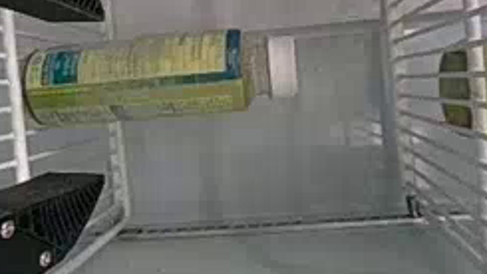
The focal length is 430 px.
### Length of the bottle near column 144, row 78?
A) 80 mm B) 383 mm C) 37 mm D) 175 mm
D)

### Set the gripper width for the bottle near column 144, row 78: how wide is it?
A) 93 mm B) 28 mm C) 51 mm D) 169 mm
C)

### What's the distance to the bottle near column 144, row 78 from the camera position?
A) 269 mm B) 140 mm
A)

